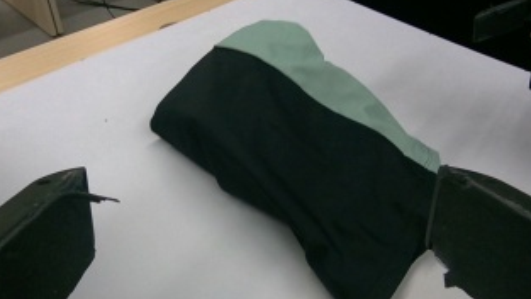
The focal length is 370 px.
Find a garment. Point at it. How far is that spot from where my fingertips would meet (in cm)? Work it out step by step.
Where the fingertips would meet: pixel (262, 179), depth ~ 11.4 cm
Garment: pixel (301, 145), depth ~ 28.3 cm
Forward = object depth - fingertip depth = 28.3 - 11.4 = 16.9 cm
Right of the fingertips ~ 4.4 cm
Down from the fingertips ~ -1.5 cm
Distance = sqrt(forward**2 + right**2 + down**2) = sqrt(16.9**2 + 4.4**2 + (-1.5)**2) = 17.5 cm
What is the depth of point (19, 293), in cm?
6.3
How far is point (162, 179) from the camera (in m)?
0.317
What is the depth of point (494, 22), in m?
0.307
